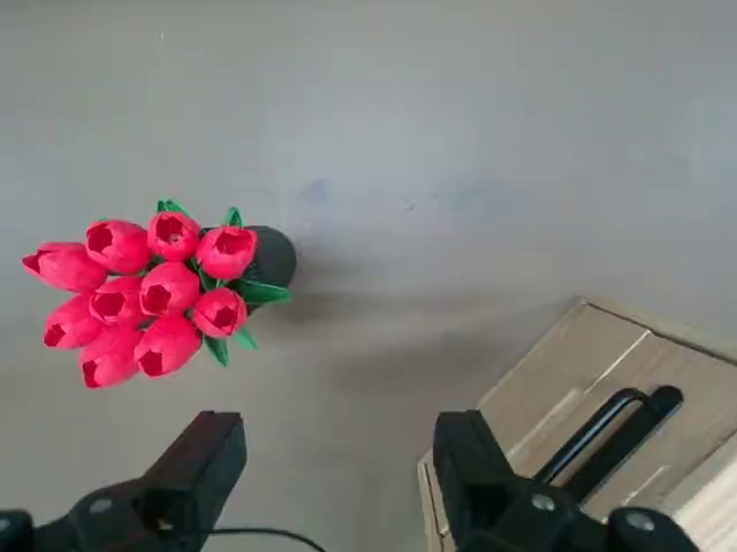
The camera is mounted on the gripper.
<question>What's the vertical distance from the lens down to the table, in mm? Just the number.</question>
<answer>596</answer>
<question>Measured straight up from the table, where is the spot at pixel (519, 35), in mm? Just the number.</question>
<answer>0</answer>
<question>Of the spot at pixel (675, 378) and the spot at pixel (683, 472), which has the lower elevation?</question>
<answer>spot at pixel (675, 378)</answer>
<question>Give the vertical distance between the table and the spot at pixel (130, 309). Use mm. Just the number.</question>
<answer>336</answer>
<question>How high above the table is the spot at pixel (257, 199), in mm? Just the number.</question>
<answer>0</answer>
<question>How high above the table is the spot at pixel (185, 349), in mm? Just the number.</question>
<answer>332</answer>
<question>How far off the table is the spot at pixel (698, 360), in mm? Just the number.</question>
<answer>239</answer>
